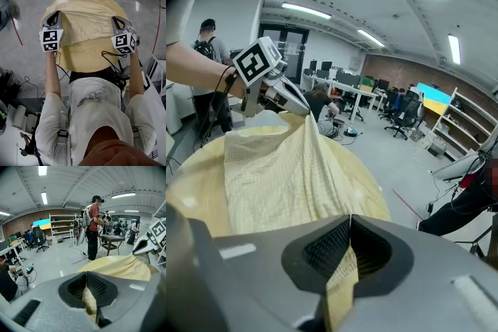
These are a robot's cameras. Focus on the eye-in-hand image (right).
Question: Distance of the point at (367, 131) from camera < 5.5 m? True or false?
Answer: True.

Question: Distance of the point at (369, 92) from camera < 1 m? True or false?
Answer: False.

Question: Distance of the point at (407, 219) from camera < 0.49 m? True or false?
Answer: False.

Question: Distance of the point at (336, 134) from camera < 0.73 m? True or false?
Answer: False.

